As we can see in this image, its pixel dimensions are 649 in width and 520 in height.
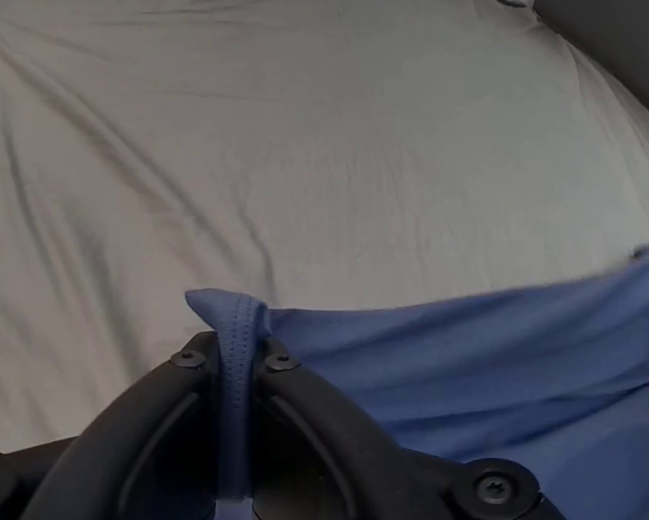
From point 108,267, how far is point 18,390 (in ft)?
0.403

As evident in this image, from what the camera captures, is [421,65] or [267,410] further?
[421,65]

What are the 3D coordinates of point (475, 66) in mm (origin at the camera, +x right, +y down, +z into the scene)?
(314, -350, 598)

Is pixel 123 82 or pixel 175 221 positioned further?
pixel 123 82

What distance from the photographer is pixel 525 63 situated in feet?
2.218

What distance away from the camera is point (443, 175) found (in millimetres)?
391

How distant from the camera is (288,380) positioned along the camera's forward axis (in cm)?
8.7

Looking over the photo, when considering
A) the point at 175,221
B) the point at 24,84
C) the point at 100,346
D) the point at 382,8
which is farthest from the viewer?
the point at 382,8

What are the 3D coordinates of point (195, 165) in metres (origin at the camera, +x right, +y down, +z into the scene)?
(-0.128, -0.093, 0.330)

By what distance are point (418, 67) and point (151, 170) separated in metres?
0.470

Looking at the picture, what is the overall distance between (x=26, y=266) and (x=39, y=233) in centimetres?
3.6

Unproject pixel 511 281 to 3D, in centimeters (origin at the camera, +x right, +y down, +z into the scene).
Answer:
(18.3, 2.8, 32.8)

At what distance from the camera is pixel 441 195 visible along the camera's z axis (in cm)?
37.2

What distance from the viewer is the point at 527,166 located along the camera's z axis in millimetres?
439

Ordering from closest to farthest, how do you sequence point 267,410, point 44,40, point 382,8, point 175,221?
1. point 267,410
2. point 175,221
3. point 44,40
4. point 382,8

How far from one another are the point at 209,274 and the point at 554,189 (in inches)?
17.27

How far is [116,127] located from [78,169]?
0.253 feet

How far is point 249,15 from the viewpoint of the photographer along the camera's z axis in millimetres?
569

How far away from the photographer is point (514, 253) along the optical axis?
1.140ft

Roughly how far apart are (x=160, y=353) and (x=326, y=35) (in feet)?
1.914

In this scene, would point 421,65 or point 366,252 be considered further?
point 421,65

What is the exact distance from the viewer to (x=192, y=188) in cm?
31.3

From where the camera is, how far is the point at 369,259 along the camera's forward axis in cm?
31.0
